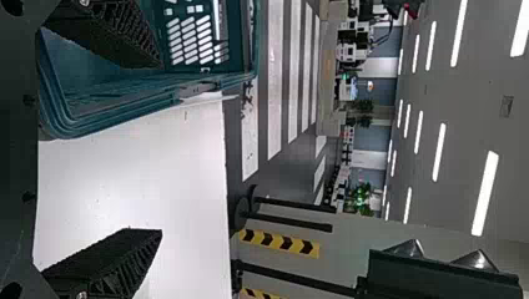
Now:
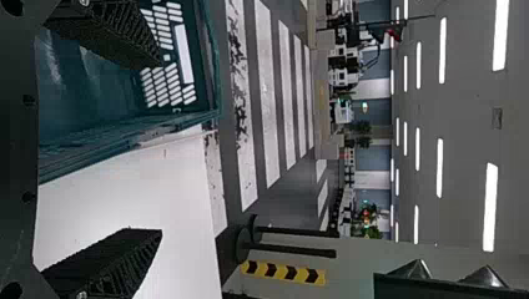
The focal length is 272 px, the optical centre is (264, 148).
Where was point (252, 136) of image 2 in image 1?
[257, 106]
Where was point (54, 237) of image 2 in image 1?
[77, 195]
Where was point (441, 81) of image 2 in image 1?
[452, 64]
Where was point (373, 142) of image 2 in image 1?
[374, 122]
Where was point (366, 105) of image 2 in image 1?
[371, 83]
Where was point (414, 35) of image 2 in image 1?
[431, 13]
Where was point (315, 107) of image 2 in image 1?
[320, 82]
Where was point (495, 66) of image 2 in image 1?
[514, 52]
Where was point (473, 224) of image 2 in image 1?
[465, 209]
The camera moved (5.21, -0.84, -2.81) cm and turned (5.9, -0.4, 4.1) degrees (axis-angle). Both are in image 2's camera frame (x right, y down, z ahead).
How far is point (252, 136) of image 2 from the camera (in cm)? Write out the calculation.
Same point in image 1: (257, 106)
Lens distortion: small
With the camera's turn undone = (257, 106) rotated by (-5.9, 0.4, -4.1) degrees = (257, 135)
Parallax in x = 257 - 252 = 5 px, too small to triangulate
Depth by eye: about 292.3 cm
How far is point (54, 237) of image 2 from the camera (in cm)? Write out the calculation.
Same point in image 1: (77, 195)
Lens distortion: small
With the camera's turn undone = (77, 195) rotated by (-5.9, 0.4, -4.1) degrees = (80, 238)
Parallax in x = 80 - 54 = 26 px
Pixels from centre = 80 - 264 = -184 px
Depth = (focal length * move right - pixels from centre * move ahead) / parallax = (272 * 5.21 - (-184) * (-2.81)) / 26 = (1417.12 - 517.04) / 26 = 900.08 / 26 = 34.6 cm
